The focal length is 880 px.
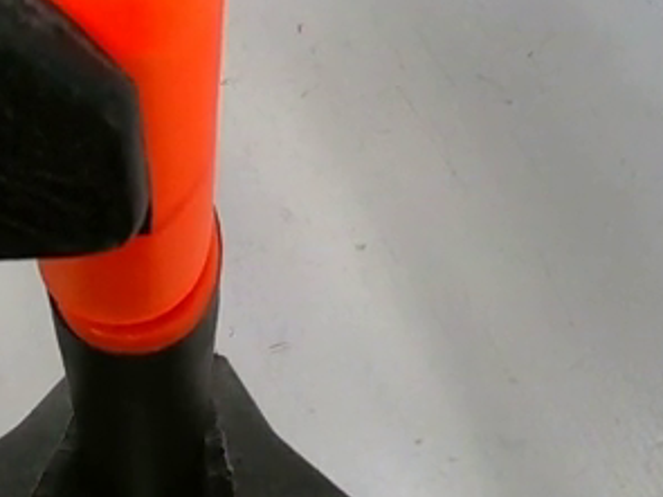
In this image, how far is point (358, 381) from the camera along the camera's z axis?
0.297 m

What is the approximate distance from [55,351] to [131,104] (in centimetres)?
30.0

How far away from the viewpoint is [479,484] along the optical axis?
0.276m

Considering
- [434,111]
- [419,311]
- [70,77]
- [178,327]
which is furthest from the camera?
[434,111]

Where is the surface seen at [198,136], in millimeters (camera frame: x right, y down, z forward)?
(-10, -9, 69)

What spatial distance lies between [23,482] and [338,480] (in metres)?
0.213

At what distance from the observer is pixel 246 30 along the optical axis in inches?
14.02

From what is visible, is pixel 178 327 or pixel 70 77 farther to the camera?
pixel 178 327

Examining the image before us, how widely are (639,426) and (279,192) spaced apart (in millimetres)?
143

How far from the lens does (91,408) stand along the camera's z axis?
0.093 m

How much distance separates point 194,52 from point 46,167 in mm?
15

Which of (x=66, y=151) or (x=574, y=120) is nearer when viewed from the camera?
(x=66, y=151)

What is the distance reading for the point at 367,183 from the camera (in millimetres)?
320

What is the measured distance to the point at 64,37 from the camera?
0.166 feet

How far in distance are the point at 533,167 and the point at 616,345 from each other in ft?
0.210

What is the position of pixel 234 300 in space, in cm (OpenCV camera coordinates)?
(-3.6, 1.9, 32.0)

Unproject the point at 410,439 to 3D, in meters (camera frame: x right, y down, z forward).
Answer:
(0.024, 0.061, 0.287)

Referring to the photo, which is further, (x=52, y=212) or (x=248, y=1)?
(x=248, y=1)

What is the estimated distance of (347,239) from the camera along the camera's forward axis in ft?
1.034

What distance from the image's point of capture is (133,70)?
0.059 meters

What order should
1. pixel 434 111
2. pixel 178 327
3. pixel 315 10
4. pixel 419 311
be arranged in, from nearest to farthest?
pixel 178 327
pixel 419 311
pixel 434 111
pixel 315 10

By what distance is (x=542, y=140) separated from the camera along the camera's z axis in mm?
307
